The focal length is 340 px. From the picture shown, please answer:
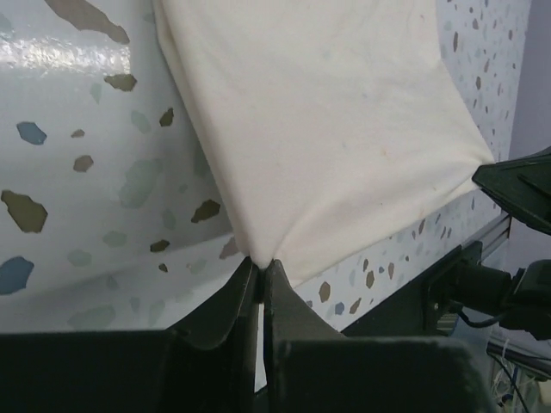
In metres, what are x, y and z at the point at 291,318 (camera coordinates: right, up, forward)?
(0.003, -0.027, 0.082)

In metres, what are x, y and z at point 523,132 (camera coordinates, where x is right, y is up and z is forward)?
(0.450, 0.143, 0.615)

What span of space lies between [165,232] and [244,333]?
0.112 meters

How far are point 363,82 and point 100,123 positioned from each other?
0.174 m

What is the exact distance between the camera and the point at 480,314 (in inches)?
18.39

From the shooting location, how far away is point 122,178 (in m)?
0.154

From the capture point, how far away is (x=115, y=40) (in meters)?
0.142

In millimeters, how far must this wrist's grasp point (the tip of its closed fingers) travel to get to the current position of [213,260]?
58

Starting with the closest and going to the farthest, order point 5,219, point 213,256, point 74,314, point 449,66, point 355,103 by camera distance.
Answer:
point 5,219 < point 74,314 < point 213,256 < point 355,103 < point 449,66

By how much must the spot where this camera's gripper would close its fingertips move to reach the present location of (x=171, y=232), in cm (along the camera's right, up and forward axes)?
(-4.9, 1.2, 2.8)

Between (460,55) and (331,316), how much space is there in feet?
1.088

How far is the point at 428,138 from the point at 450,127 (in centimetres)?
3.5

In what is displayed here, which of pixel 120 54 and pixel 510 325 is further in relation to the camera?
pixel 510 325

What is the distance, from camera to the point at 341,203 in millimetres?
198

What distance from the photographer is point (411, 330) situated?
0.415 metres

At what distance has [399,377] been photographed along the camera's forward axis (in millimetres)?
31

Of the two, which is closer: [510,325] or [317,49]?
[317,49]

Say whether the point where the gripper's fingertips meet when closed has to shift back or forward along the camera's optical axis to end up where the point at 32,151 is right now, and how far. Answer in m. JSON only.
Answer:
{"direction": "back", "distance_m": 0.019}

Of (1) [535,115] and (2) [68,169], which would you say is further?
(1) [535,115]

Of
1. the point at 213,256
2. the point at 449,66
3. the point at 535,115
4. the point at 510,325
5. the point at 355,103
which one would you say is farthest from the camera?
the point at 535,115

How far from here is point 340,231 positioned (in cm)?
19.0

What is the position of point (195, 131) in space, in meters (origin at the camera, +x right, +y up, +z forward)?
(-0.045, 0.041, 0.175)

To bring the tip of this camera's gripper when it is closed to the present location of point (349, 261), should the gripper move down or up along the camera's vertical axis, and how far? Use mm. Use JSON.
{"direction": "down", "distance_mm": 22}

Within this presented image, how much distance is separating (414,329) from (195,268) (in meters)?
0.338

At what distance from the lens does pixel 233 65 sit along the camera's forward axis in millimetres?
172

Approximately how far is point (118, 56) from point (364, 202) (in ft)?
0.497

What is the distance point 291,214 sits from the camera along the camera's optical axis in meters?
0.175
